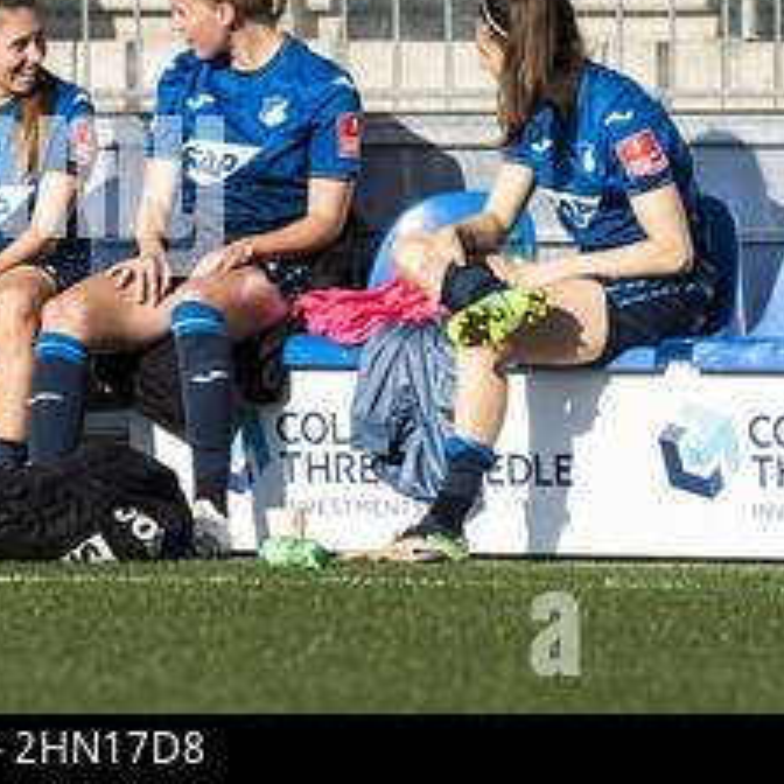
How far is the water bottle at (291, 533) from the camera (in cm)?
1002.3
